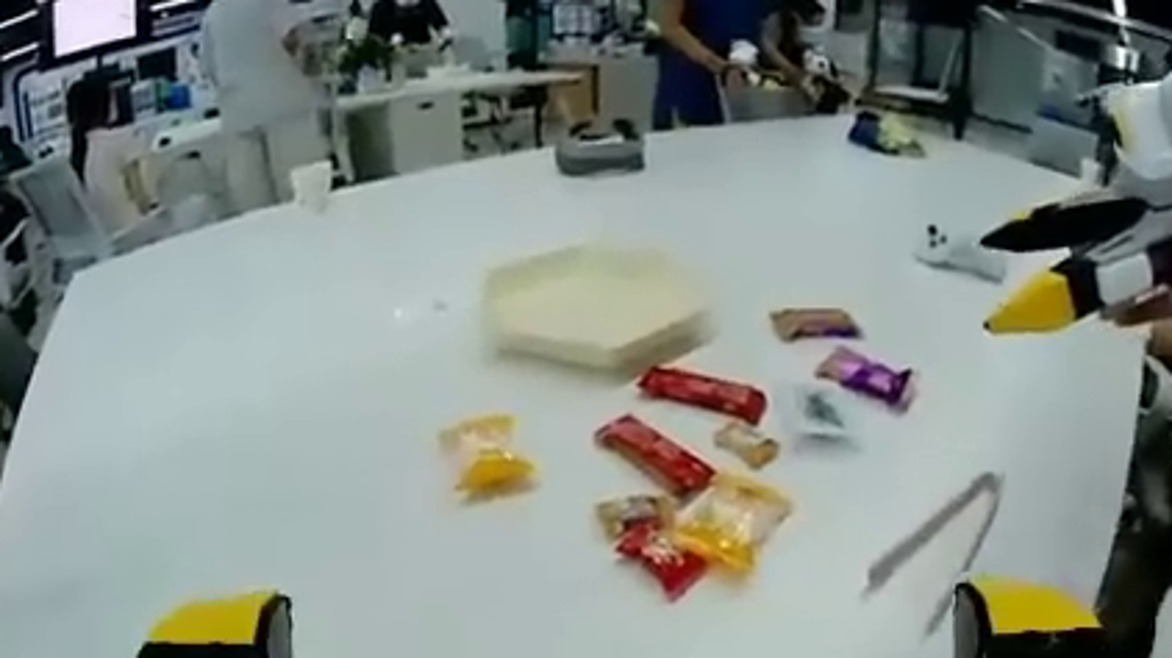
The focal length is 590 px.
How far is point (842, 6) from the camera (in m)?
5.38
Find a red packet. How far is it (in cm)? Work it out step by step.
Location: (737, 401)
Opposite edges: (643, 375), (764, 408)
Size in the image = sqrt((764 - 643)^2 + (408 - 375)^2) = 125 px
Real size: about 9.5 cm
Depth = focal length * real size / size in the image = 590 * 9.5 / 125 = 44.8 cm
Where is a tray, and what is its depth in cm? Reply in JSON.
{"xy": [601, 306], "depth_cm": 56.9}
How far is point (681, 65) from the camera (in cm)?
169.1
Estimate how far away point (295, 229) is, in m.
0.81
